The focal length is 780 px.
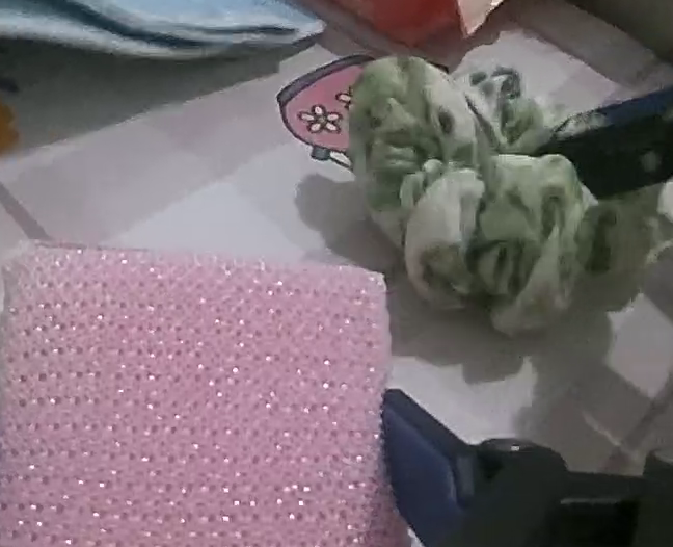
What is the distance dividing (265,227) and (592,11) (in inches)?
8.88

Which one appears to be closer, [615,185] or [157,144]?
[615,185]

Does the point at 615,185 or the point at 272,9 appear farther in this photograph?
the point at 272,9

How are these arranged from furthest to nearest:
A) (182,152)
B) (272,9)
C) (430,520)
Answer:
(272,9) → (182,152) → (430,520)

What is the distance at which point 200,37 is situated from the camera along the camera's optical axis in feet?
0.79

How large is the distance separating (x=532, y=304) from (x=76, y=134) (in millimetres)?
138

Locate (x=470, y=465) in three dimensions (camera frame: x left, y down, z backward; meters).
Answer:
(-0.019, 0.027, -0.106)

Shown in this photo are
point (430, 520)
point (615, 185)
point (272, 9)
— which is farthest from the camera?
point (272, 9)

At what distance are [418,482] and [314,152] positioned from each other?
0.14 meters

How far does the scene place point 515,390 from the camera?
0.19 meters

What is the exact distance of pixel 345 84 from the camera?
0.849 feet

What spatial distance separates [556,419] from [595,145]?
66mm

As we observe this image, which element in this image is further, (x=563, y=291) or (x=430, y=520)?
(x=563, y=291)

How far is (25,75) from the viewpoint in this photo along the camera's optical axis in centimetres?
23.5

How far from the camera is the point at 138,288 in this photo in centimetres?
13.5

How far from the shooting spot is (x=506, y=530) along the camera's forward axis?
0.08 m

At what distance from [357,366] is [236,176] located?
0.327 feet

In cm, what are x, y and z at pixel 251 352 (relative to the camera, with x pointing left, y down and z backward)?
(1.4, 1.4, -13.3)

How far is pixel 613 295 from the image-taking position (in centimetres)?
20.5

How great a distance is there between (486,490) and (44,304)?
0.08 m

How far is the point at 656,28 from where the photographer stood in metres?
0.33

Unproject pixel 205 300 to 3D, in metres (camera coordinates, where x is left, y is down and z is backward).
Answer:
(0.023, 0.005, -0.136)

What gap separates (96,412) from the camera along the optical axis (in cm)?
12.2
